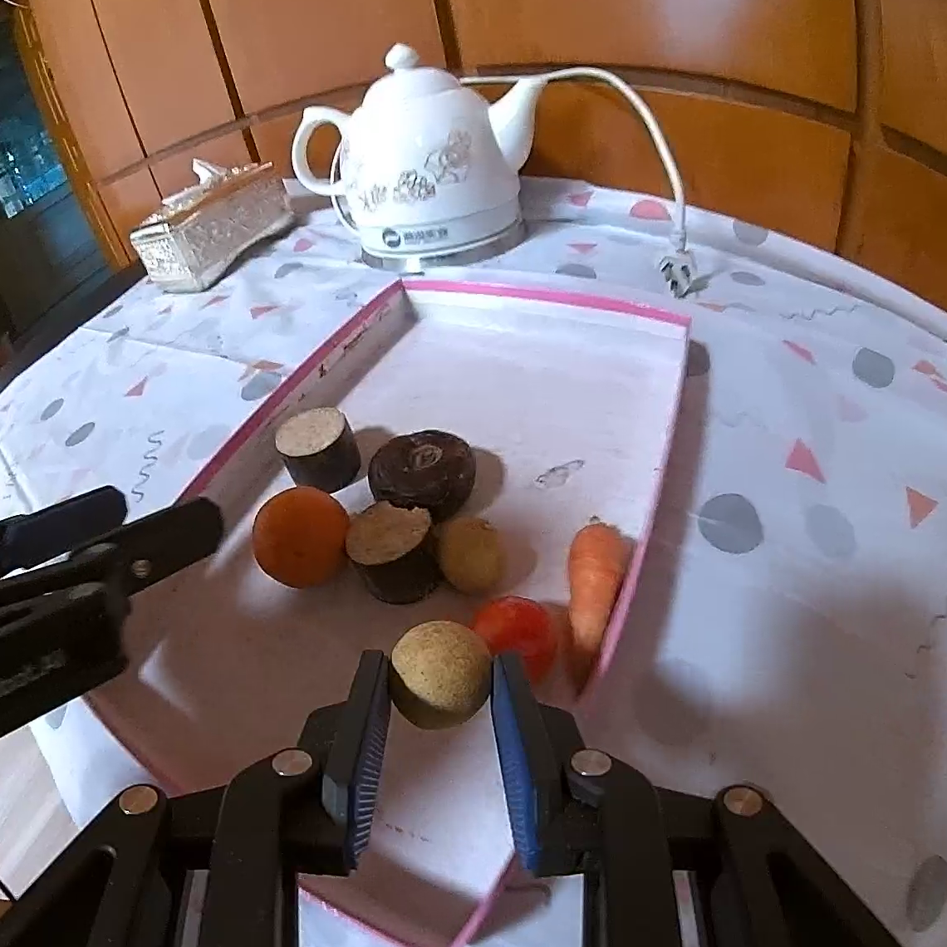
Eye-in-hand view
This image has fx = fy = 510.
Is the brownish fruit at (472,553) slimmer than 1 cm?
A. No
B. Yes
A
to bring the carrot to the tan round fruit at (439,674), closer to camera or farther from camera?
A. closer
B. farther
A
To end up at the tan round fruit at (439,674), should the carrot be nudged left or right?
A. left
B. right
A
Is the brownish fruit at (472,553) a place that the tan round fruit at (439,674) reaches by moving closer to the camera or farther from the camera?
A. closer
B. farther
B
What should the robot do to move the brownish fruit at (472,553) to where the red tomato at (517,626) is? Give the distances along the camera's left/right, up/down and forward/back.
A. 1.3 cm to the right, 2.2 cm up, 2.2 cm back
B. 1.3 cm to the right, 2.2 cm down, 2.2 cm back
B
